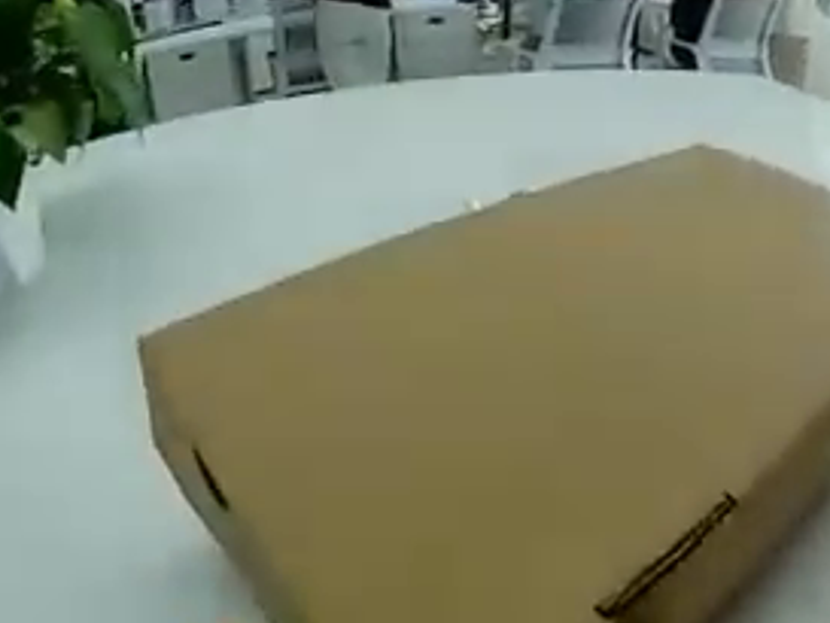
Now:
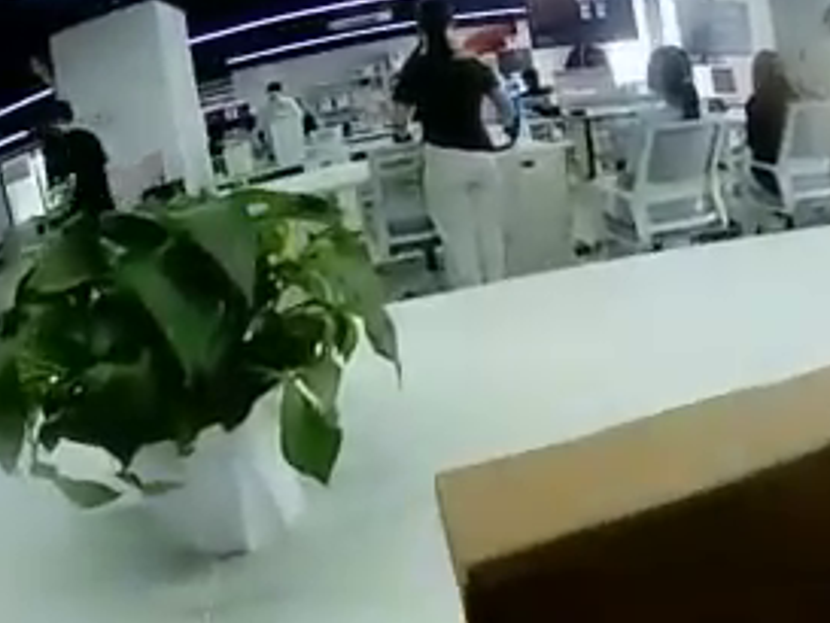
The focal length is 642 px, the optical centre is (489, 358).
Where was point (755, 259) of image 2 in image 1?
[614, 86]
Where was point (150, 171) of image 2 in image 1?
hidden
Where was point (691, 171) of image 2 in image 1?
[601, 37]
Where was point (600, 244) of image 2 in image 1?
hidden
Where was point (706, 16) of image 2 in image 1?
out of view
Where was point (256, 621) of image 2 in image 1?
out of view
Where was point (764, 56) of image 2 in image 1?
out of view
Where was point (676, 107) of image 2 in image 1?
out of view
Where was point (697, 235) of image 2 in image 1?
hidden
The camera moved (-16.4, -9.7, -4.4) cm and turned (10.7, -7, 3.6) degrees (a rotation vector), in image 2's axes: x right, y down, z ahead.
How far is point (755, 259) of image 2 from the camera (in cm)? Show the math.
In image 1: (614, 86)
Lens distortion: too large to triangulate
Depth by eye ≈ 99.8 cm
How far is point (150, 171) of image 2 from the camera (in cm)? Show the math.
In image 1: hidden, so can't triangulate
Depth by eye ≈ 460.2 cm
